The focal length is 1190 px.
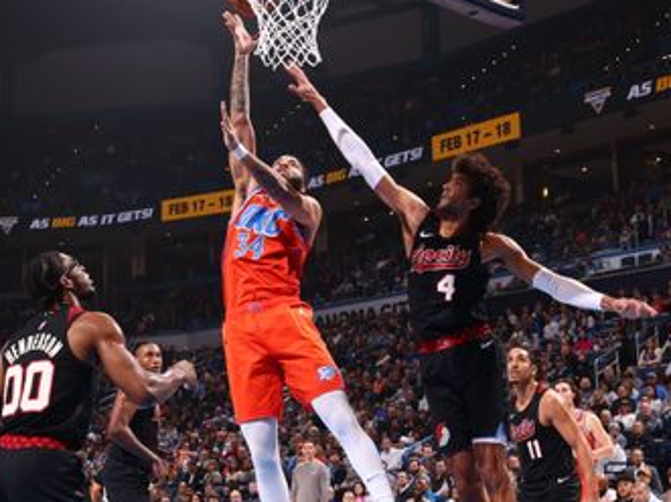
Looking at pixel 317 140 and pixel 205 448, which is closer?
pixel 205 448

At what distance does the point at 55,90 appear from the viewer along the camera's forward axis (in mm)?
40035

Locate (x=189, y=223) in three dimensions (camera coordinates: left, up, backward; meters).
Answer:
(4.32, 0.80, -35.17)

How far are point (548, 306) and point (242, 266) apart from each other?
20232 millimetres

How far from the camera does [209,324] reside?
1404 inches

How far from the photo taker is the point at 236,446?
22.7m

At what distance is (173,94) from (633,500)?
92.1 ft

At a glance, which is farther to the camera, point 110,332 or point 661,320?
point 661,320

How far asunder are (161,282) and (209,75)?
22.7 ft

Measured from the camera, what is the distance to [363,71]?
35.6 m

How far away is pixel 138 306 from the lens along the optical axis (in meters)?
38.0

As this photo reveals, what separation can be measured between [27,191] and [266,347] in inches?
1373

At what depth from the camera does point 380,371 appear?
25.4 meters

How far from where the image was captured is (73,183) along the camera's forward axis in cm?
3856

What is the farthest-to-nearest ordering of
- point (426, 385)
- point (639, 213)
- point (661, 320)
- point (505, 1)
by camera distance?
point (639, 213) > point (661, 320) > point (505, 1) > point (426, 385)

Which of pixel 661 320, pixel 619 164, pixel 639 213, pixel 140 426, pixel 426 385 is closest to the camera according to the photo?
pixel 426 385

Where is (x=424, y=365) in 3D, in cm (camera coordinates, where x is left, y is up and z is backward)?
(-46, -59, -613)

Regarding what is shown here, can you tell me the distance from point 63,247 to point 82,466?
36.8 metres

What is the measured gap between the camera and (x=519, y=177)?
33.8 meters

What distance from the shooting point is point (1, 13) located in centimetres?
3768

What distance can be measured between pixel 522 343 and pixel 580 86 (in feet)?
27.1

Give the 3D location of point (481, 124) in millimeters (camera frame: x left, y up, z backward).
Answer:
(-3612, 3137, -29866)

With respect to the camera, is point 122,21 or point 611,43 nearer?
point 611,43
